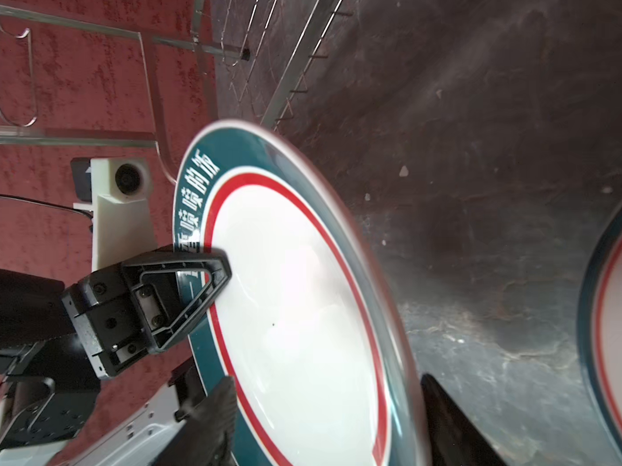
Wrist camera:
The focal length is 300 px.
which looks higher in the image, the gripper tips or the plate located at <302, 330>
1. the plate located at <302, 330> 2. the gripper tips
1.
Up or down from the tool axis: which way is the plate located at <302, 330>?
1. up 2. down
2.
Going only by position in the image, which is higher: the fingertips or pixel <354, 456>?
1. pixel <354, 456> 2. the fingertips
2.
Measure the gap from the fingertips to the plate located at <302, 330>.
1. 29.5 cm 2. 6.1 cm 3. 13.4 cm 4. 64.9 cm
2.
